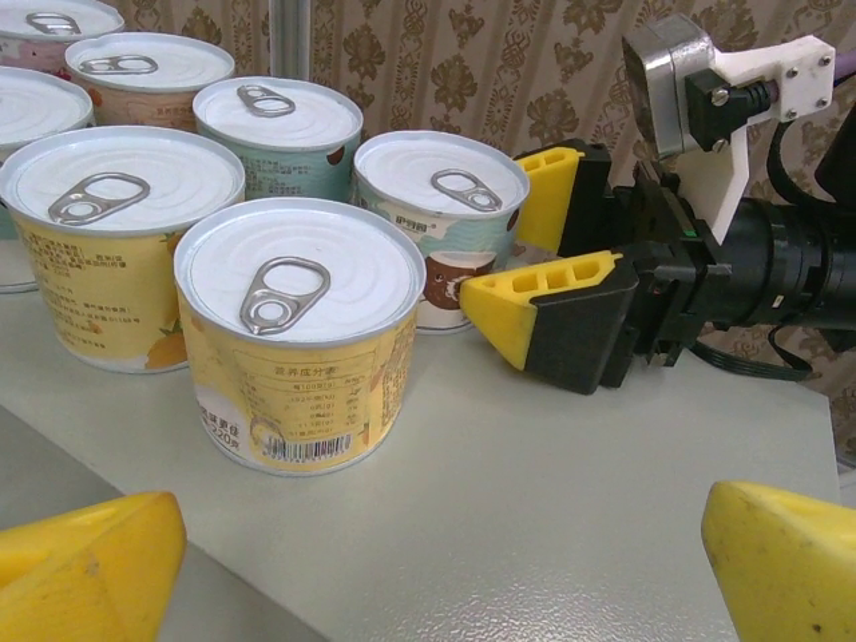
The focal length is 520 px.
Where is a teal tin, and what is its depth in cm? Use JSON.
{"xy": [292, 130], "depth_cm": 23.1}
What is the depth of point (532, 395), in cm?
22.0
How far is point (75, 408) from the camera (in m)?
0.176
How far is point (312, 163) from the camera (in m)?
0.224
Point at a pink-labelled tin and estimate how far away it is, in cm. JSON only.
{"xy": [36, 27], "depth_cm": 26.2}
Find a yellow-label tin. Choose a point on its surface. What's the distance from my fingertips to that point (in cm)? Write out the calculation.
Where the fingertips would meet: pixel (442, 512), depth ≈ 9.4 cm
Yellow-label tin: pixel (301, 288), depth ≈ 15.3 cm
Ahead = object depth − fingertip depth = 15.3 − 9.4 = 5.9 cm
Right of the fingertips ≈ -4.0 cm
Down from the fingertips ≈ -4.4 cm
Straight-line distance = √(ahead² + right² + down²) = √(5.9² + (-4.0)² + (-4.4)²) = 8.4 cm
